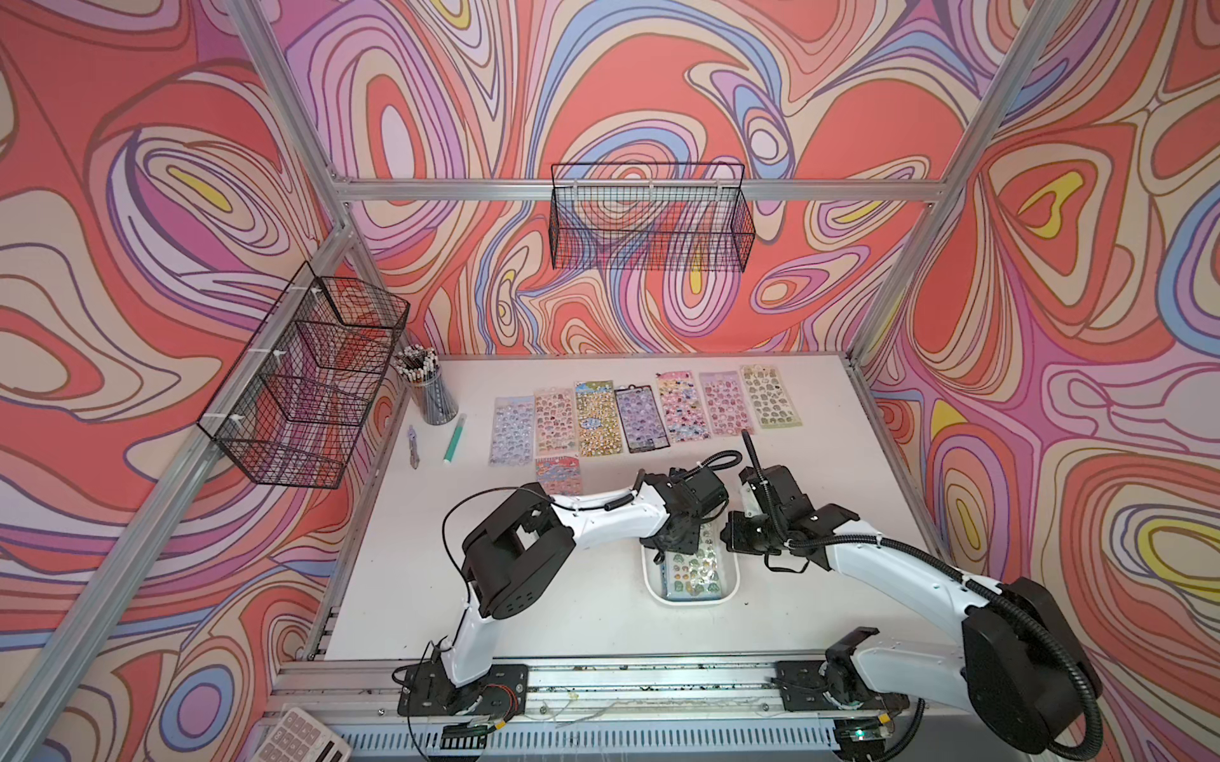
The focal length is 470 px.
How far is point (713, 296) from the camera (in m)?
1.136
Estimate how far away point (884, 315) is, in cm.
114.4
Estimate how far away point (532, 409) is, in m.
1.113
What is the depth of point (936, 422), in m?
0.974
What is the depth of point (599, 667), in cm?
77.9
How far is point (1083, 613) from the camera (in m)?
0.665
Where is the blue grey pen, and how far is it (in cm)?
(412, 435), 105.7 cm
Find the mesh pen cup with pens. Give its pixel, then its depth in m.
(416, 365), 0.994 m
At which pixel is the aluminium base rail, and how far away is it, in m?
(961, 708), 0.500 m
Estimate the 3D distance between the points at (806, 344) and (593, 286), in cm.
60.0
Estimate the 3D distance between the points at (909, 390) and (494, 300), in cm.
98.7
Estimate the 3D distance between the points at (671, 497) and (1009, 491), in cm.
60.2
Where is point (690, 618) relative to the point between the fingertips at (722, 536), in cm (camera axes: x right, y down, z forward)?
-6.9, 12.9, -5.1
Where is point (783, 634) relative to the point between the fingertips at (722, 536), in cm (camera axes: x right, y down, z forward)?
8.9, 14.8, -7.0
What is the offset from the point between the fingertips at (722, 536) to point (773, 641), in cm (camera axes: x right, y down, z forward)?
7.2, 16.0, -7.0
